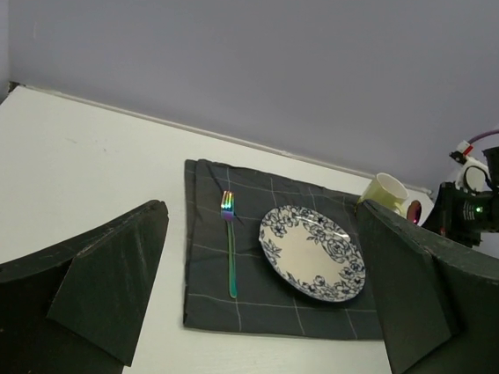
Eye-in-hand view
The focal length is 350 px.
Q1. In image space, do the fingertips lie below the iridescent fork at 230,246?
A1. No.

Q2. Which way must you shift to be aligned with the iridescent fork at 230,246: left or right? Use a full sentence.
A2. In the photo, the iridescent fork at 230,246 is found to the left of the gripper.

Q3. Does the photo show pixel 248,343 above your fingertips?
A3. No.

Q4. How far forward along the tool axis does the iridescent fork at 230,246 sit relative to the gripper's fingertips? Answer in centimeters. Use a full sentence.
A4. The axial distance from the jaws to the iridescent fork at 230,246 is 17.4 cm.

